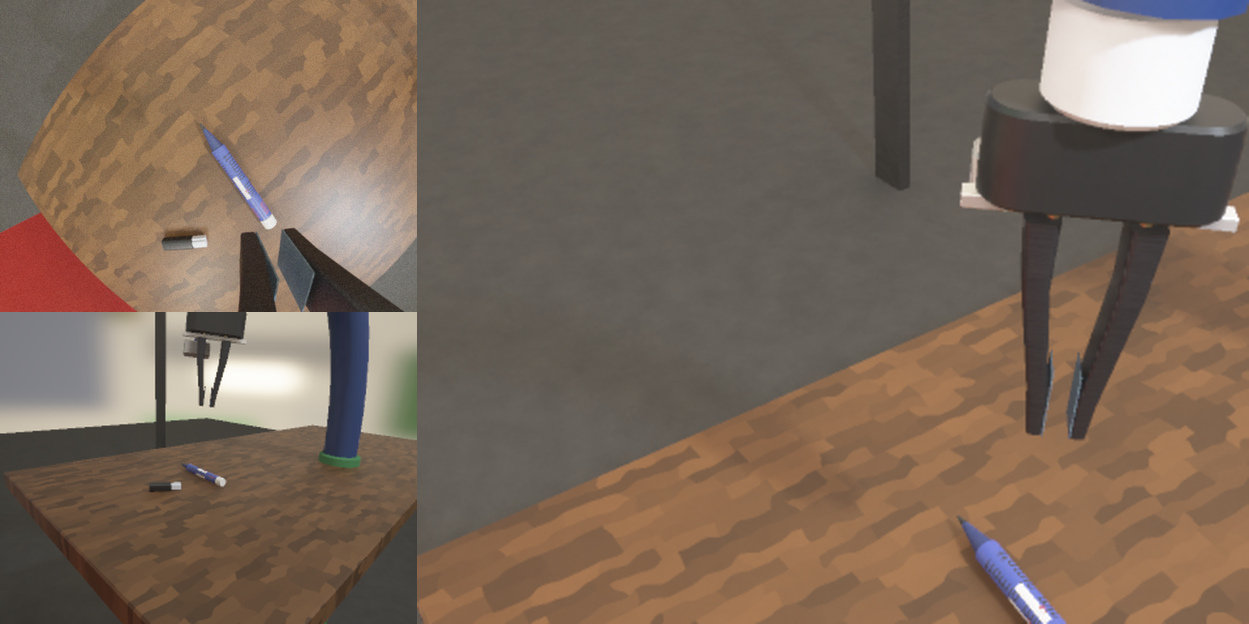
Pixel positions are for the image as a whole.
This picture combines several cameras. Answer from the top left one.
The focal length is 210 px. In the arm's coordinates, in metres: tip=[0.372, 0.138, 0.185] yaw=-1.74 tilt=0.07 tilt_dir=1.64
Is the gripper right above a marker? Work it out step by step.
Marker: pixel (240, 180)
Where the gripper would land: (244, 183)
Offset right in the image ≈ -0.005 m
Offset up in the image ≈ 0.003 m
Image right, in the arm's axes = (cos(yaw), sin(yaw)) = (cos(-1.74), sin(-1.74)) = (-0.168, -0.986)
Image up, in the arm's axes = (-sin(yaw), cos(yaw)) = (0.986, -0.168)
Move = offset right · image right + offset up · image up = -0.005 · (-0.168, -0.986) + 0.003 · (0.986, -0.168) = (0.004, 0.004) m
Target = tip + move = (0.372, 0.138) + (0.004, 0.004) = (0.376, 0.142) m
Distance to move = √(0.004² + 0.004²) = 0.006 m
Lined up (within 0.02 m)? 0.006 < 0.02, so yes
